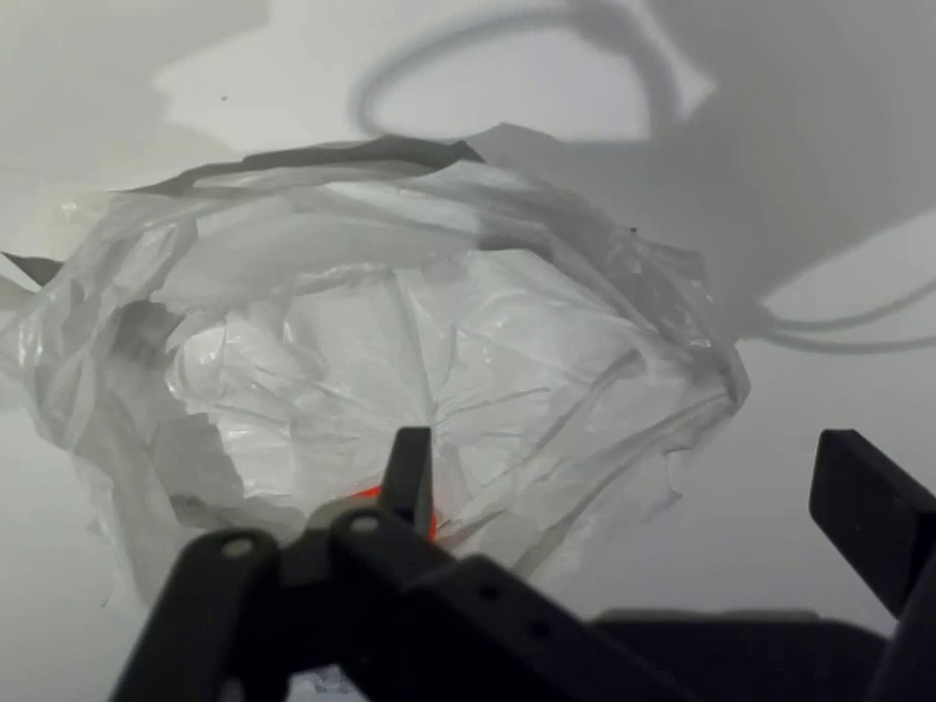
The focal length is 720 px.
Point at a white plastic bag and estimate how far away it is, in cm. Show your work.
Position in the image: (290, 310)
Opposite edges: (25, 389), (736, 356)
Apparent size = √((736 − 25)² + (389 − 356)²) = 712 px
Physical size ≈ 29.7 cm
Distance = focal length × physical size ÷ apparent size = 720 × 29.7 ÷ 712 = 30.0 cm
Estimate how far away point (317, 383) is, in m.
0.357
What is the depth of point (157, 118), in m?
0.279
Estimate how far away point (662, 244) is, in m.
0.334
